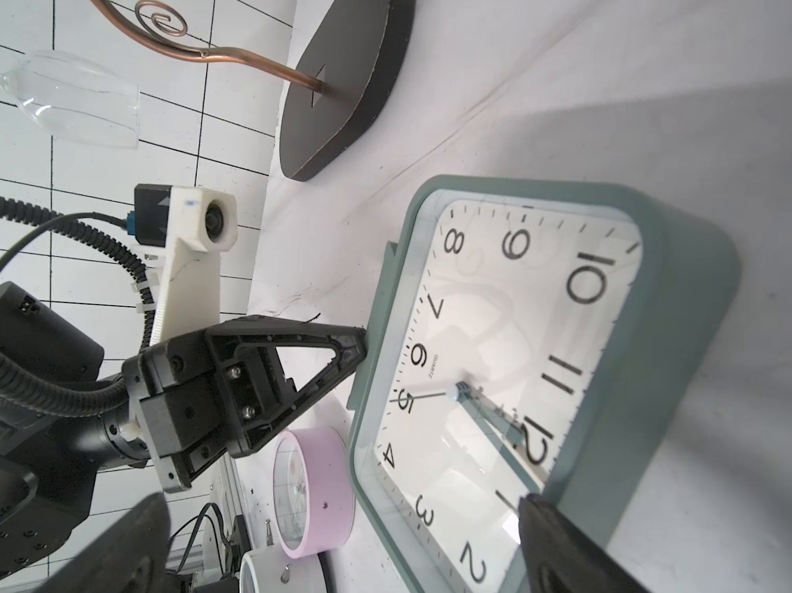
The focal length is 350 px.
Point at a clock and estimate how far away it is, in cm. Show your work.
Pixel: (556, 292)
Endpoints: (404, 579), (604, 184)
Apparent span = √((604 − 404)² + (579 − 184)²) = 443 px
Actual span ≈ 14.2 cm
Distance from the camera = focal length × actual span ÷ apparent span = 350 × 14.2 ÷ 443 = 11.2 cm
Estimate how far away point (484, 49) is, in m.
0.183
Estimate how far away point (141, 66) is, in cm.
45.6
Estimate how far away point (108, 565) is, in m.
0.070
